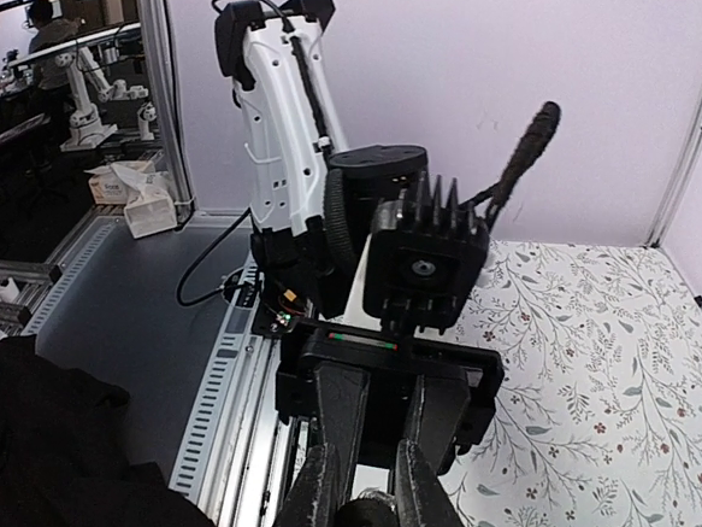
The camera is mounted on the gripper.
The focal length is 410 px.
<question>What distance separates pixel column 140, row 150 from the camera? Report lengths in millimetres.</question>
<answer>I'd estimate 1072mm.</answer>
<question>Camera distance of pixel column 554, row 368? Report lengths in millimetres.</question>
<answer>509mm, roughly.</answer>
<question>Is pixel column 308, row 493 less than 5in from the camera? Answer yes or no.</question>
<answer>Yes.</answer>
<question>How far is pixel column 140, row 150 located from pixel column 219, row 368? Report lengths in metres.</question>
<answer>My estimate is 0.855m.</answer>
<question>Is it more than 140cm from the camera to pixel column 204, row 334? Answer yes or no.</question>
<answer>No.</answer>
